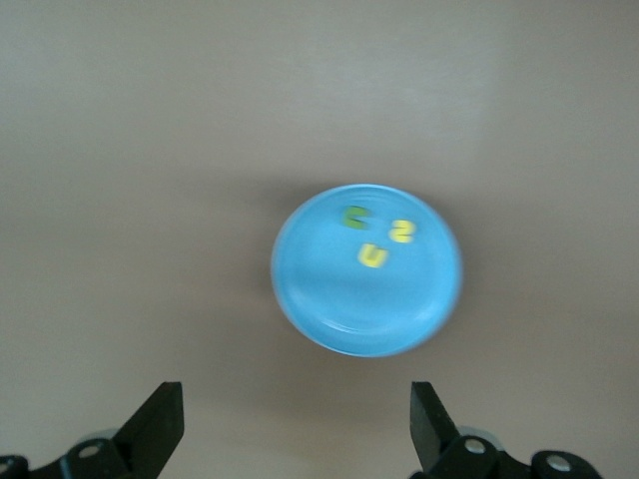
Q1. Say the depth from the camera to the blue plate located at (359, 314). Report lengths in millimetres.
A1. The distance between the lens and the blue plate located at (359, 314) is 449 mm.

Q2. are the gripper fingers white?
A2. No, they're black.

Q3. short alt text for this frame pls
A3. Small character-shaped pieces on a plate, seen from above

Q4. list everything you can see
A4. A round plate holding three letter- or number-shaped pieces, on a plain surface, with two black gripper fingers at the bottom edge.

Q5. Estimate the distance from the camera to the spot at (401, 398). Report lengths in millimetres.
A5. The spot at (401, 398) has a depth from the camera of 482 mm.

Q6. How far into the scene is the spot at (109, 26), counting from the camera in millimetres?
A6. Along the camera's viewing axis, the spot at (109, 26) is 400 mm out.

